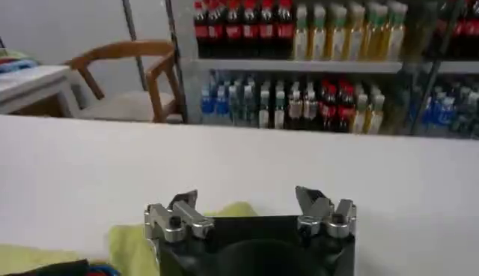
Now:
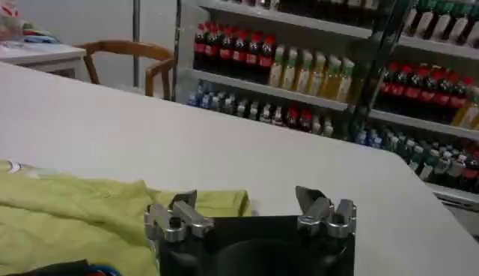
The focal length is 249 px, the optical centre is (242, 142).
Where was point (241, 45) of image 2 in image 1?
[251, 16]
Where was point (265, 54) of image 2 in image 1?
[283, 21]
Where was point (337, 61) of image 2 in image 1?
[381, 8]
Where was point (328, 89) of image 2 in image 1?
[372, 48]
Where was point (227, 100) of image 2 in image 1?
[246, 88]
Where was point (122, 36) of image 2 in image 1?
[117, 36]
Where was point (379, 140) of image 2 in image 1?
[451, 100]
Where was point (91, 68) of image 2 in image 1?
[90, 81]
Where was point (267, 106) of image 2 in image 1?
[296, 84]
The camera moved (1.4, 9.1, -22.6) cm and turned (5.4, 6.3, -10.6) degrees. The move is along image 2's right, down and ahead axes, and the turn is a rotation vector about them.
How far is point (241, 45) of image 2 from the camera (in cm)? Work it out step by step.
In image 1: (251, 16)
Lens distortion: small
Without the rotation = (251, 16) rotated by (-5.4, -6.3, 10.6) degrees = (244, 46)
Parallax in x = 244 - 241 = 3 px, too small to triangulate
Depth by eye ≈ 128.9 cm
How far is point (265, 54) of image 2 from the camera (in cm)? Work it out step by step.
In image 1: (283, 21)
Lens distortion: small
Without the rotation = (283, 21) rotated by (-5.4, -6.3, 10.6) degrees = (273, 57)
Parallax in x = 273 - 265 = 8 px, too small to triangulate
Depth by eye ≈ 128.5 cm
